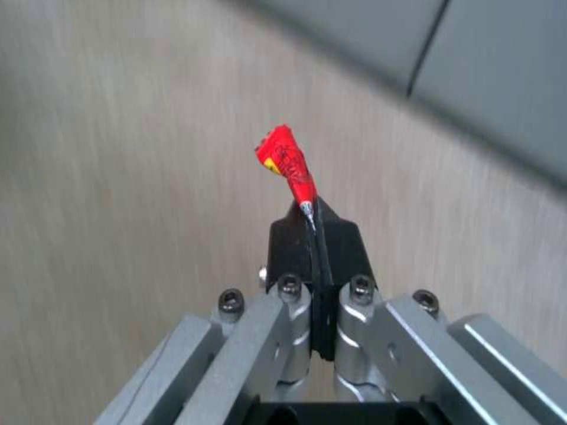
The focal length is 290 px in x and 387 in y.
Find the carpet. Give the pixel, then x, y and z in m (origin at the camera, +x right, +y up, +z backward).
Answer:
[118,176], at (-0.162, 0.027, -0.279)

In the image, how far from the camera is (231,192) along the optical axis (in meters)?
0.30

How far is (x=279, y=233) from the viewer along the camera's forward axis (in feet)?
0.41

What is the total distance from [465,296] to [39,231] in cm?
41.6

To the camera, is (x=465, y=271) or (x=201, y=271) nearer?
(x=201, y=271)

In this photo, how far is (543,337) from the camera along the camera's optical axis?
0.997 ft

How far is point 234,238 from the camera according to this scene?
10.60 inches

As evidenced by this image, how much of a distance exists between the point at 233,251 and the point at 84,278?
126 millimetres

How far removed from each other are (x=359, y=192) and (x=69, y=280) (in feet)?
1.01

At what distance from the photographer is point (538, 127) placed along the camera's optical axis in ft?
1.20

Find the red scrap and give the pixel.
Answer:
[285,162]

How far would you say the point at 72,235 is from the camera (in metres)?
0.25

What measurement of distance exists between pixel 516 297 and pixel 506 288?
1.2 centimetres

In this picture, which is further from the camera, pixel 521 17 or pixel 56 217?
pixel 521 17

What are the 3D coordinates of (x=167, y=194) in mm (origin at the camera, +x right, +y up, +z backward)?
(-115, 14, -282)

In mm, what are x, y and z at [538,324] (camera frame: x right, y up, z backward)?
(279, -92, -312)

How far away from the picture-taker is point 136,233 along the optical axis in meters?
0.26

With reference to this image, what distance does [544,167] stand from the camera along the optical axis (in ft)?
1.25
